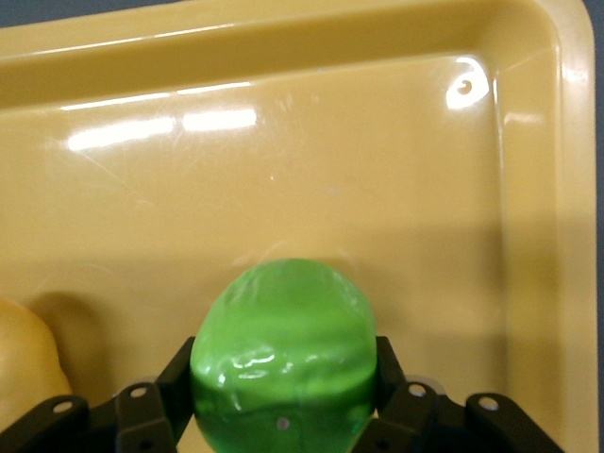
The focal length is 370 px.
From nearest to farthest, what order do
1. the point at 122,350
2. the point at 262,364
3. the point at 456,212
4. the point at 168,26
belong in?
1. the point at 262,364
2. the point at 168,26
3. the point at 456,212
4. the point at 122,350

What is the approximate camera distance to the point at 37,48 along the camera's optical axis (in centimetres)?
14.9

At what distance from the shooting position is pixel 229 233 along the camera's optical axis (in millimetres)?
182

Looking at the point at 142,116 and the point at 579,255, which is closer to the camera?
the point at 579,255

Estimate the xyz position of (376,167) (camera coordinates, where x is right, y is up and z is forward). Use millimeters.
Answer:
(34, 29, 173)

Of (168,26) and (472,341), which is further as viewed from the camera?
(472,341)

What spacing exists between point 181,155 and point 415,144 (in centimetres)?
11.2

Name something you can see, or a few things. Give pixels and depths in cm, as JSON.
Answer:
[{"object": "green apple", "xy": [280, 354], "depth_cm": 11.3}, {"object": "tray", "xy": [378, 189], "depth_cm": 17.4}]

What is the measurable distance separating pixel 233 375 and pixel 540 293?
0.435 ft

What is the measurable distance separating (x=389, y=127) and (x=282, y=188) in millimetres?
58

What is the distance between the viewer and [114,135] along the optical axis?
17.9 centimetres

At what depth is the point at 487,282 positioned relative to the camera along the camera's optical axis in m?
0.175

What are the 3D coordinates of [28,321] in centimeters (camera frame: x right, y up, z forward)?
(-12.3, -4.2, 16.1)

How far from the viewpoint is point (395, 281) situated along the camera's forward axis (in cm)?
17.9

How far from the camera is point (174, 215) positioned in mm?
182

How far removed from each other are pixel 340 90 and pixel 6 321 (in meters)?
0.179

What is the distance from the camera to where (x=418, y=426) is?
0.297ft

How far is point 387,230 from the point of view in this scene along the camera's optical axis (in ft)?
0.579
